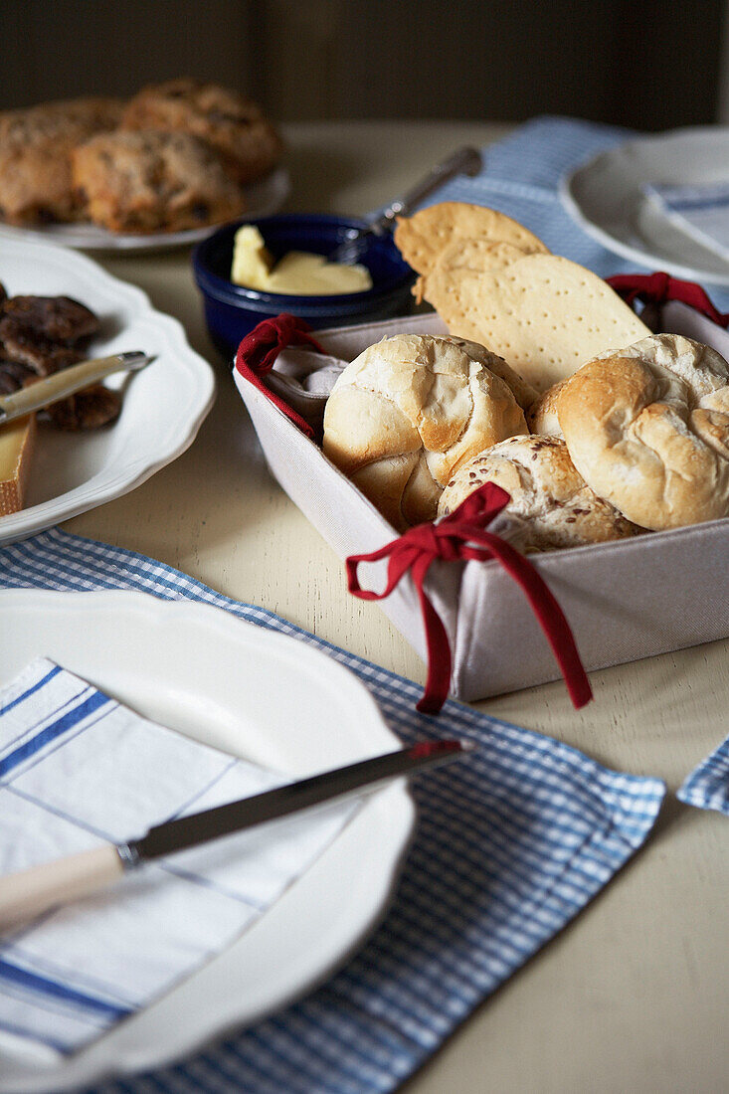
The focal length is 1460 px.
Question: The silver knife blade at x=288, y=800 — how long is it?
Answer: At its longest, the silver knife blade at x=288, y=800 measures roughly 13.7 cm.

Question: is the red ribbon bow at x=478, y=548 thinner than 20 cm across
Answer yes or no.
Answer: Yes.

Question: To grasp the flatbread cracker at x=535, y=315, what opening width is needed?
Answer: A gripper closing on the flatbread cracker at x=535, y=315 needs an opening of about 6.4 cm.

Question: Grasp planning: width of the crusty bread roll at x=416, y=420?
Answer: The real width of the crusty bread roll at x=416, y=420 is roughly 8.4 cm.

Question: What is the real-world size of the blue ceramic bowl at its longest?
Answer: In the real world, the longest dimension of the blue ceramic bowl is about 12.3 cm.

Question: camera to the silver knife blade at x=288, y=800 distance pls
Answer: The scene depth at the silver knife blade at x=288, y=800 is 54.5 cm.

